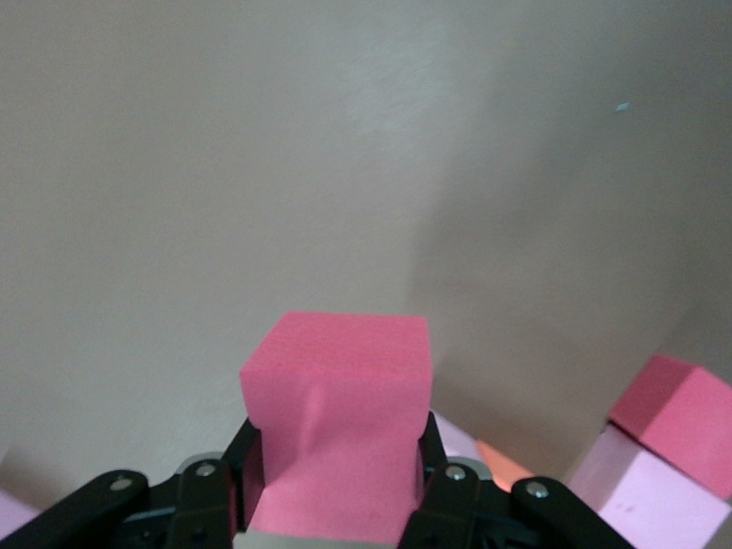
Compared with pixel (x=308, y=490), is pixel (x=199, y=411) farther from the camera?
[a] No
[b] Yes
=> [b]
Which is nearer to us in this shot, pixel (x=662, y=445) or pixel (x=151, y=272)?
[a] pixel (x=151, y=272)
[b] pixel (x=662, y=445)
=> [b]
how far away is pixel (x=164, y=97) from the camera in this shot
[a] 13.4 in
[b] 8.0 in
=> [a]
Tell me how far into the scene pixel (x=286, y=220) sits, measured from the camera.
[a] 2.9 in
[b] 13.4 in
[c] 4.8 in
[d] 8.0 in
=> [b]
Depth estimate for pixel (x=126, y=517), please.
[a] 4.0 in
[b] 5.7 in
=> [a]
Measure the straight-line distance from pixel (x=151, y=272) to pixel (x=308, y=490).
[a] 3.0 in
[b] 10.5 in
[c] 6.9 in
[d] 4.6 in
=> [b]
